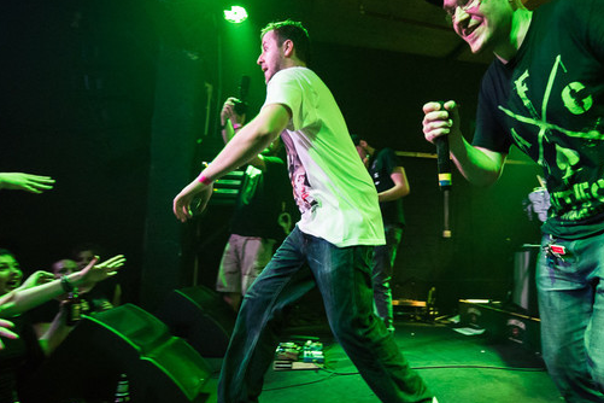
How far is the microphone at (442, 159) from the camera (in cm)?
150.9
